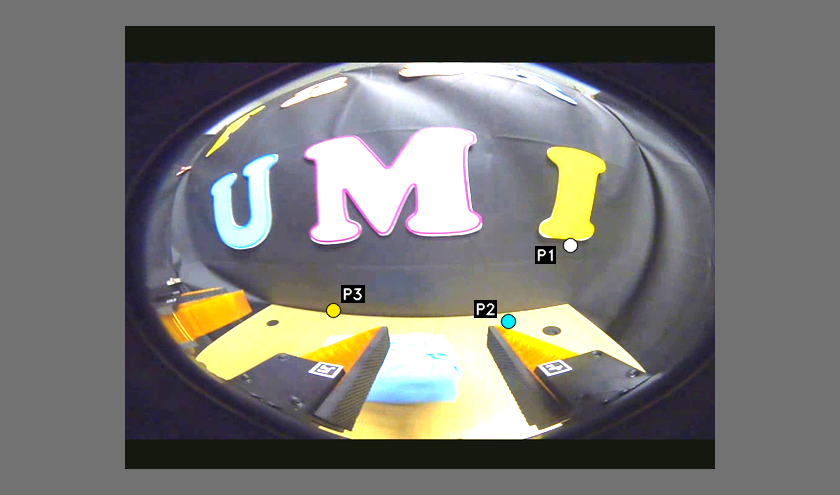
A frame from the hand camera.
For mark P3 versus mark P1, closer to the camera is mark P1.
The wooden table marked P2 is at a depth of 18 inches.
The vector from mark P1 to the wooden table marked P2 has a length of 12 inches.
